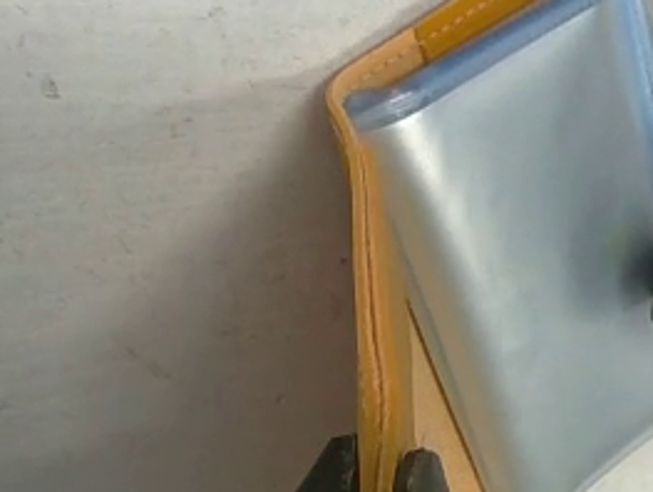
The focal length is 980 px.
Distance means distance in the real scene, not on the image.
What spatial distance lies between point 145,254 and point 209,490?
0.042 meters

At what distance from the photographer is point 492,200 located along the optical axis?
17.0cm

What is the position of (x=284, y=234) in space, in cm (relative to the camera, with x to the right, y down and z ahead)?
(-0.7, -0.2, 16.7)

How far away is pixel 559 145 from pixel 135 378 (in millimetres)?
84

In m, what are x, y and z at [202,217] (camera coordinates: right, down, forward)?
(-0.019, -0.004, 0.157)

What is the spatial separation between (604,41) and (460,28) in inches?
1.02

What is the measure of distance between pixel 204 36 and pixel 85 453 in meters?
0.066

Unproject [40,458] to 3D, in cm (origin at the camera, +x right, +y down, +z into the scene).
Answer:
(-4.2, 3.2, 14.7)

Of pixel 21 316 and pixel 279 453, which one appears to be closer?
pixel 21 316

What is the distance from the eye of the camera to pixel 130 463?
0.510 feet

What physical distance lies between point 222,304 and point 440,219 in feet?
0.128

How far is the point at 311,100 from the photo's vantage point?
0.546ft

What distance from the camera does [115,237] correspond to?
149 millimetres

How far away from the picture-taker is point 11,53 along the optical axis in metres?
0.138

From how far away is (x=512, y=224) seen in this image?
0.173m

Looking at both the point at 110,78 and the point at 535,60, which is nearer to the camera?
the point at 110,78

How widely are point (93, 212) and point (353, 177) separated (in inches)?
1.59

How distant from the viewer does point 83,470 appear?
15.1 cm

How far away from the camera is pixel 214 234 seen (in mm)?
159

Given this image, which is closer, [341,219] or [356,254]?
[356,254]

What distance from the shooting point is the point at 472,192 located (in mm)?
167
